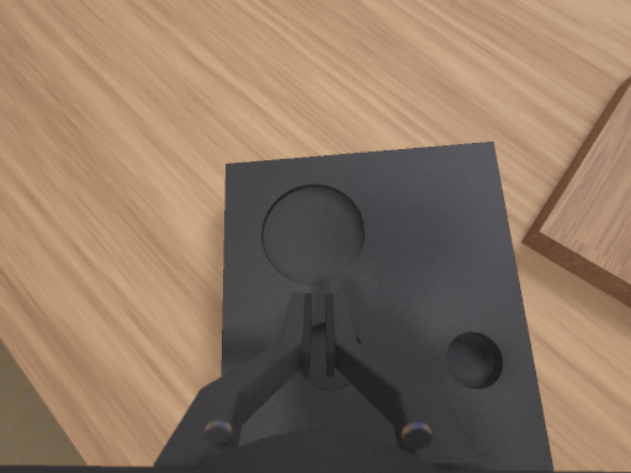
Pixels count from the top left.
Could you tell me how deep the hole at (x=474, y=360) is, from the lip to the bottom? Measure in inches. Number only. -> 0.5
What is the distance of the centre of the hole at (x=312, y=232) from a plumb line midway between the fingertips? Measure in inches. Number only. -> 1.6
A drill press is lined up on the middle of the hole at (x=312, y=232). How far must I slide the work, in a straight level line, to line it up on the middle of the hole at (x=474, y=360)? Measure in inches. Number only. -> 3.8
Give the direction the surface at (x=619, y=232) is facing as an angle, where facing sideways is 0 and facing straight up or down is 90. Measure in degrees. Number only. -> 90
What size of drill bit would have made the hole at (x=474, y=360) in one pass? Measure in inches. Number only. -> 1.0
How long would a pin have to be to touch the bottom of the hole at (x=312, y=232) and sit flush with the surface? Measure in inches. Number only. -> 0.2
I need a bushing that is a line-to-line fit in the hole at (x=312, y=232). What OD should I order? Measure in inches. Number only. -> 2.1
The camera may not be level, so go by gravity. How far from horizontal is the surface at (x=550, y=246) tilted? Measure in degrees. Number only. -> 90
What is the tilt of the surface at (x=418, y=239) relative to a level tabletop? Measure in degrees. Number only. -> 0
